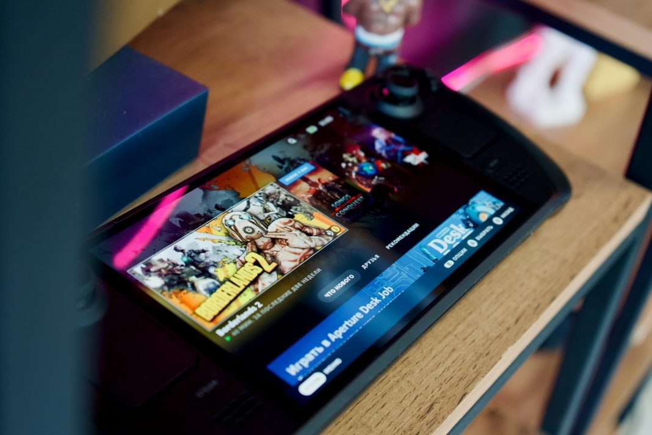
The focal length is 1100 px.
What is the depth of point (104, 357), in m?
0.343
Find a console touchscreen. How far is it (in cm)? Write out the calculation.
Pixel: (313, 249)
Opposite edges: (134, 288), (525, 200)
Size in the image = √((525 − 134)² + (288 − 200)²) = 401 px
Actual size ≈ 14.0 cm
Distance from the camera = focal length × actual size ÷ size in the image = 1100 × 14.0 ÷ 401 = 38.4 cm
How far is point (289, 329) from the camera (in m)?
0.359
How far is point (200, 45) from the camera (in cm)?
49.3
